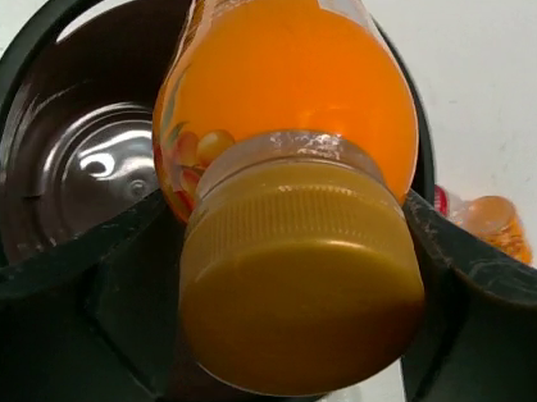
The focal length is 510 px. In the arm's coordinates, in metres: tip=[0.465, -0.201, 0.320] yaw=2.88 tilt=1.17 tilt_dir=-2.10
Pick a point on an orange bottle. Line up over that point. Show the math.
Orange bottle: at (286, 115)
Where the gripper would land: (288, 190)
Offset right in the image: about -0.023 m
Offset up in the image: about 0.010 m
Image right, in the arm's axes = (cos(yaw), sin(yaw)) = (cos(2.88), sin(2.88)) = (-0.966, 0.259)
Image up, in the arm's axes = (-sin(yaw), cos(yaw)) = (-0.259, -0.966)
Move = offset right * image right + offset up * image up = -0.023 * (-0.966, 0.259) + 0.010 * (-0.259, -0.966) = (0.020, -0.016) m
New position = tip + move = (0.465, -0.201) + (0.020, -0.016) = (0.485, -0.217) m
Length of the move = sqrt(0.020^2 + (-0.016)^2) = 0.026 m
Lined up already (within 0.02 m)? 0.026 >= 0.02, so no
